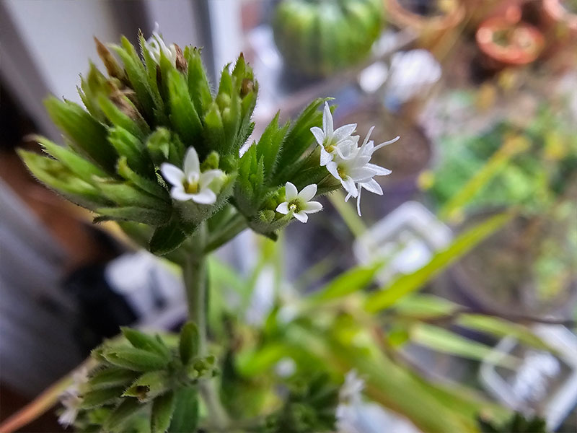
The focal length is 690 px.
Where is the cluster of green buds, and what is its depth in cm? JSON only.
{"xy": [178, 149], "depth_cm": 8.8}
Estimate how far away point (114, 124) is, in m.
0.087
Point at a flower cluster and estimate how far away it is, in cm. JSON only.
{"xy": [350, 157], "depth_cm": 9.0}
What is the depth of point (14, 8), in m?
0.128
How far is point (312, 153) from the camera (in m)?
0.096
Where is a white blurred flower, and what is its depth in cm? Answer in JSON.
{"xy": [192, 180], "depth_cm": 8.5}
